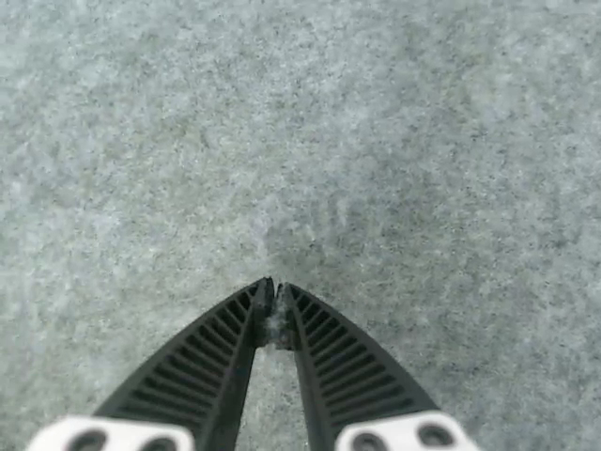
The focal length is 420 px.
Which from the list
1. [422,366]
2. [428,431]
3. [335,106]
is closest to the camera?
[428,431]

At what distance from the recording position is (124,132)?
18.5cm

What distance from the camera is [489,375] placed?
14.9 cm

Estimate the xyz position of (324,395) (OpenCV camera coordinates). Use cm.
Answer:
(0.3, 3.6, 9.0)

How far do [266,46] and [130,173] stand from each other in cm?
8.0

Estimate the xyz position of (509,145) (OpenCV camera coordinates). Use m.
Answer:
(0.077, -0.032, 0.164)

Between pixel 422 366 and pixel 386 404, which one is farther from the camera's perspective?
pixel 422 366

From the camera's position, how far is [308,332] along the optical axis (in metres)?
0.115

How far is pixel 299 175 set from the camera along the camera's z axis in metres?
0.171

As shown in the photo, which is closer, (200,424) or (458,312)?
(200,424)

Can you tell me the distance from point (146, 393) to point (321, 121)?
124 millimetres

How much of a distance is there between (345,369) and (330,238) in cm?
7.4

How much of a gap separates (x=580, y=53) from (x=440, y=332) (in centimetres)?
12.4

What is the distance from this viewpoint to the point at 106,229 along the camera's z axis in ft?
0.581

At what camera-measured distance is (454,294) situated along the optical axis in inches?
6.12

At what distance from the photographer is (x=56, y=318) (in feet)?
0.563

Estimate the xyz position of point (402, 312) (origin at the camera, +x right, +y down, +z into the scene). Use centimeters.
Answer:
(3.4, 3.2, 15.6)

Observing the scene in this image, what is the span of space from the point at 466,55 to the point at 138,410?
170 millimetres

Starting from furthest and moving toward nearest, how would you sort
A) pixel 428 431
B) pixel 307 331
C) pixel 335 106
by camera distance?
pixel 335 106, pixel 307 331, pixel 428 431

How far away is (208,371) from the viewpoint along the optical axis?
96 mm

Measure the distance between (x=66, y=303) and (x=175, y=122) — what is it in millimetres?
87

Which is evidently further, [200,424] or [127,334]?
[127,334]

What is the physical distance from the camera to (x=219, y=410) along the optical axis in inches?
3.32
